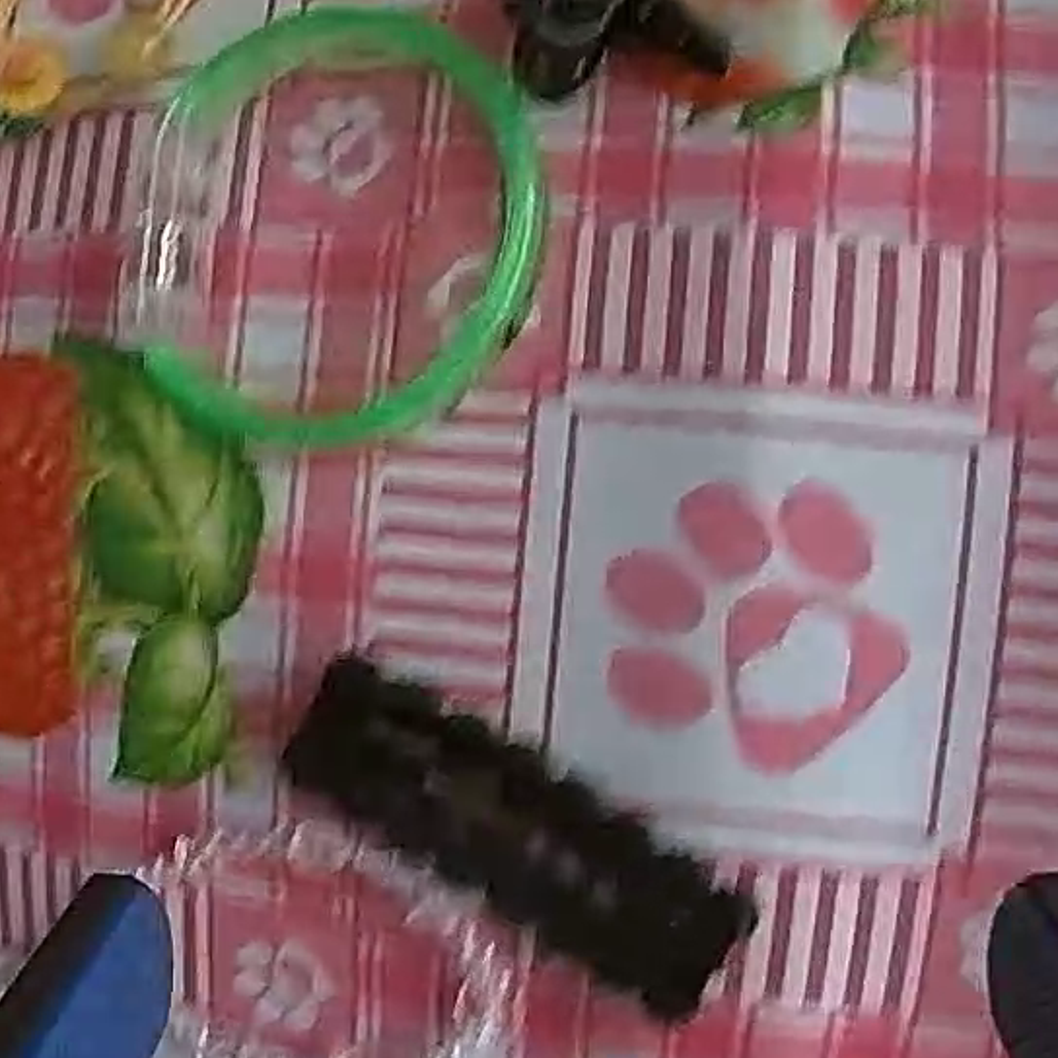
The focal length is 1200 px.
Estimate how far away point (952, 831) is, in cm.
18.1
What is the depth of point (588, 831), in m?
0.19
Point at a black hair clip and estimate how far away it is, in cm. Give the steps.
Pixel: (407, 763)
Opposite edges: (313, 700), (721, 965)
Size in pixels = sqrt((721 - 313)^2 + (965 - 700)^2) = 487 px
True size: about 7.9 cm
Depth = focal length * true size / size in pixels = 1200 * 7.9 / 487 = 19.5 cm
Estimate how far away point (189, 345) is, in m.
0.21
